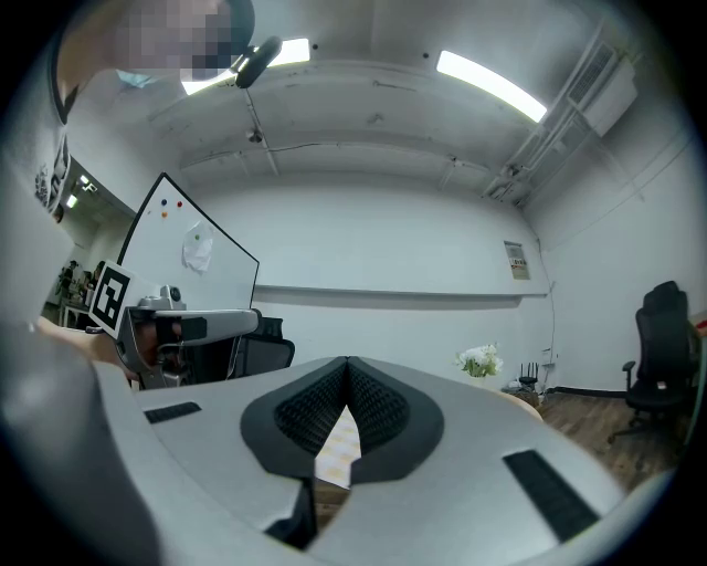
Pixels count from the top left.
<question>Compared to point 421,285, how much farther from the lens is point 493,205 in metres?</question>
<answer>0.44</answer>
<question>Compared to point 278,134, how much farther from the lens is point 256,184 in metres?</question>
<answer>0.35</answer>
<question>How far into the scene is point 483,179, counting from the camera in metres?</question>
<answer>1.92</answer>
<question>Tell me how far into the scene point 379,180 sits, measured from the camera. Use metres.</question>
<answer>2.06</answer>
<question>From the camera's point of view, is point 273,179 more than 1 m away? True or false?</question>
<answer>true</answer>
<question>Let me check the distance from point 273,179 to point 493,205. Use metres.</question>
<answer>3.39</answer>
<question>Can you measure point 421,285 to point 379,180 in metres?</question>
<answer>1.50</answer>
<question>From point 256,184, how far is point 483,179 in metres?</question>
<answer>3.36</answer>
